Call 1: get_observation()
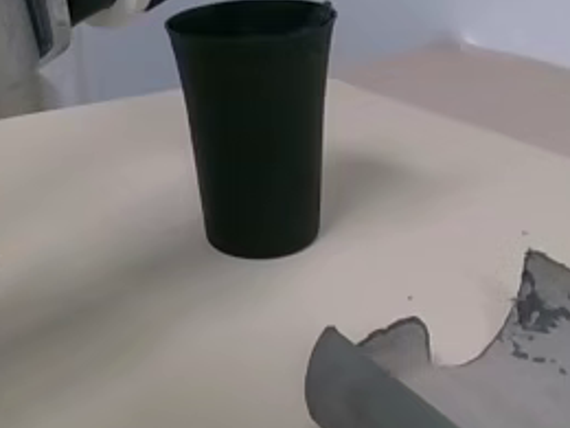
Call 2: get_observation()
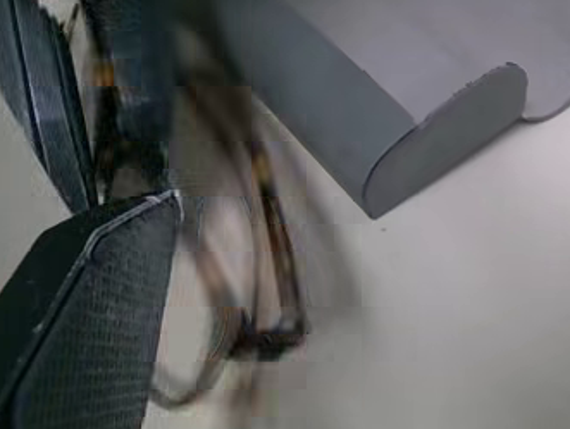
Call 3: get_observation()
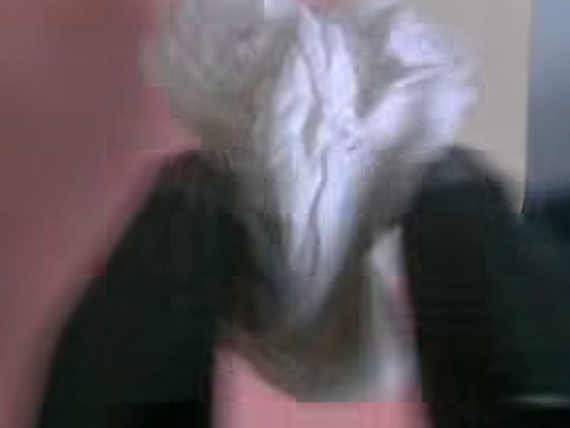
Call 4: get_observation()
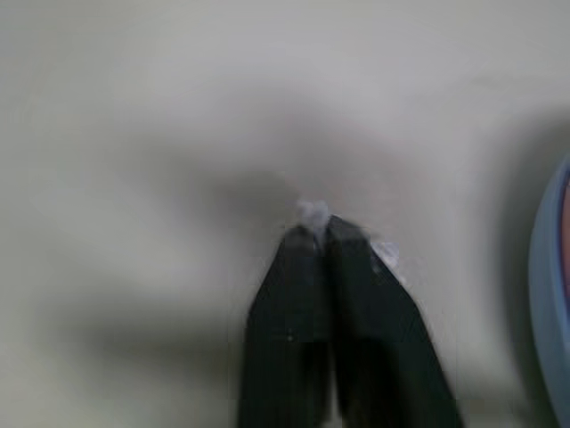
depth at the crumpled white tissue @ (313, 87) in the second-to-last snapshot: 3.3 inches
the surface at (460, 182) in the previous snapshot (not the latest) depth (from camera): 3.1 inches
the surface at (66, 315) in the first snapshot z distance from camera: 15.2 inches
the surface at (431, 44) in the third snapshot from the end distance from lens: 8.8 inches
